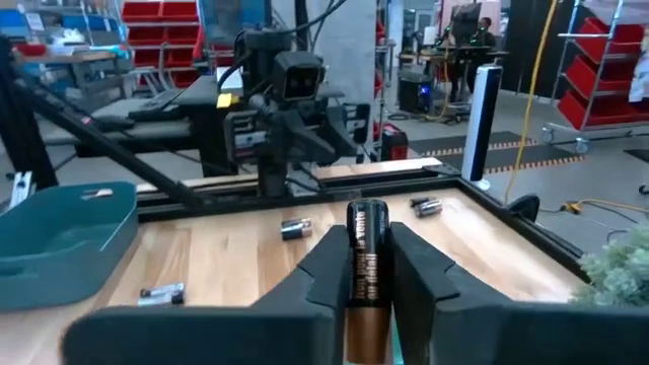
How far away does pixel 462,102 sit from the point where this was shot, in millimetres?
4552 mm
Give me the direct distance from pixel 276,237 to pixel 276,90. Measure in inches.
9.2 in
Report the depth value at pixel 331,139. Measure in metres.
0.381 m
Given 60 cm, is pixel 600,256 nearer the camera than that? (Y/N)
Y
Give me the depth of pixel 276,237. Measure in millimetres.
517 mm
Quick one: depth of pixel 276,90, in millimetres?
392 mm
